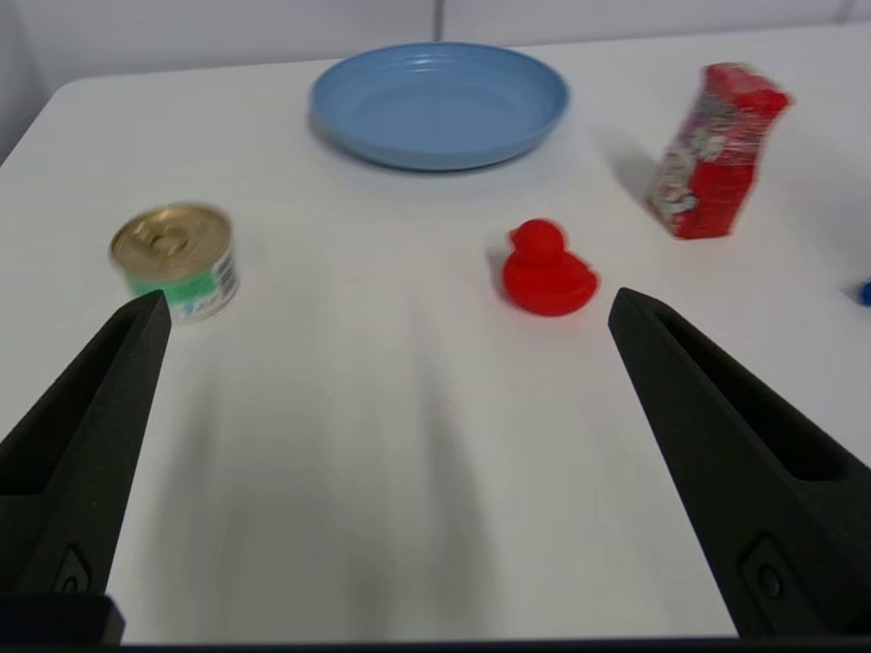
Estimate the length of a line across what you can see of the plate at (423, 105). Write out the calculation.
True size ≈ 19.5 cm
Edge pixels: (311, 106), (566, 106)
Size in the image = 566 − 311 = 255 px
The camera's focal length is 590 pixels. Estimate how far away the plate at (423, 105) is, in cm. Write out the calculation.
Distance from the camera = focal length × true size / size in the image = 590 × 19.5 / 255 = 45.1 cm
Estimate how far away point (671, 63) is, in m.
0.529
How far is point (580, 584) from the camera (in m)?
0.213
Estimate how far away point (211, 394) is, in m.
0.286
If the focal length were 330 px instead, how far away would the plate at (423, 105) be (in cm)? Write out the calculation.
Distance from the camera = focal length × true size / size in the image = 330 × 19.5 / 255 = 25.2 cm
